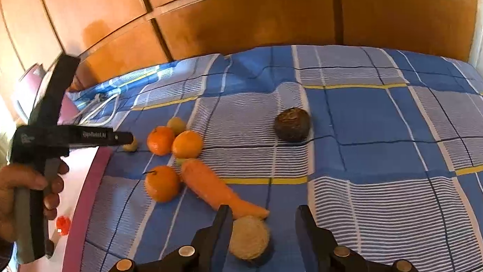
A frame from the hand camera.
Q1. Confirm or deny: the dark fruit at x=291, y=124 is wider than 3 inches. Return a boolean.
A1. False

Q2. If you stretched a string from the dark fruit at x=291, y=124 straight to the carrot at x=219, y=189, how long would it be?
A2. 4.0 inches

Q3. Looking at this photo, what's the depth of the dark fruit at x=291, y=124?
A3. 9.0 inches

